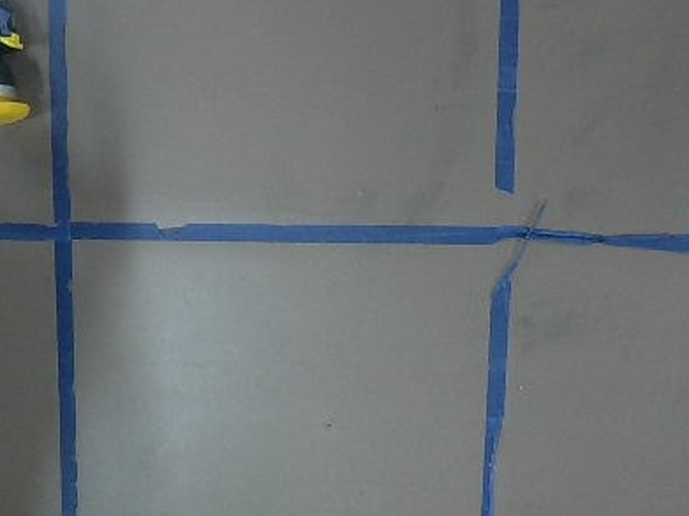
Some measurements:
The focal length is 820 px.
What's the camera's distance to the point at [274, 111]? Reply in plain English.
44.0 cm, roughly.
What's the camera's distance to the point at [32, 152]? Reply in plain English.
45.0 cm, roughly.
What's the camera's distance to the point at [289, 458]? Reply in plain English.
46.2 cm, roughly.
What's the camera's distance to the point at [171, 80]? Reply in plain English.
44.1 cm, roughly.
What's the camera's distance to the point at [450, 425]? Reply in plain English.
45.5 cm, roughly.
